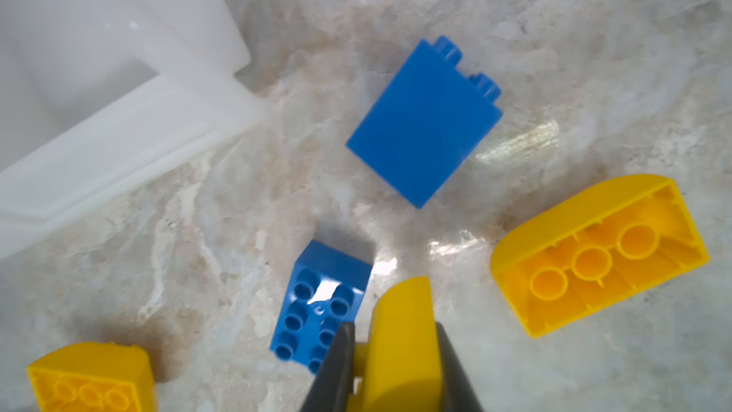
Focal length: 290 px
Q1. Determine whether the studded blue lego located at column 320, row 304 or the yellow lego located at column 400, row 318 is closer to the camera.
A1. yellow lego

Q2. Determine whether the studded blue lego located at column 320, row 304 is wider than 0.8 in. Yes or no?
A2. Yes

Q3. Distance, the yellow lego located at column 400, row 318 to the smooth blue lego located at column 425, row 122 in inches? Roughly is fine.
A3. 2

